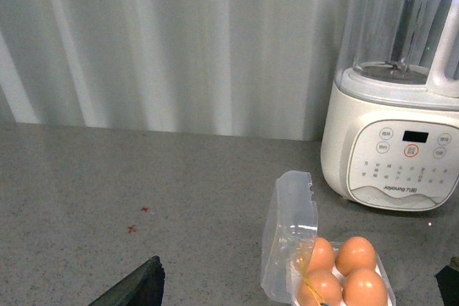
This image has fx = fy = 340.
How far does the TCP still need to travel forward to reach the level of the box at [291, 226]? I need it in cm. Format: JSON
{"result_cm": 14.3}

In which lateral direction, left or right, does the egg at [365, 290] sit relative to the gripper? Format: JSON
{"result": "right"}

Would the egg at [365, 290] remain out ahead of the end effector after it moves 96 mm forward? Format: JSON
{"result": true}

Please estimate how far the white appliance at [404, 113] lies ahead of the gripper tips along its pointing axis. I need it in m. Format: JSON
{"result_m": 0.337}

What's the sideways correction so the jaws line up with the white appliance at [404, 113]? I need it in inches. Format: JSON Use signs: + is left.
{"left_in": -6.2}

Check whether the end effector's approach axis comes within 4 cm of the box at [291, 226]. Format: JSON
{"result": false}

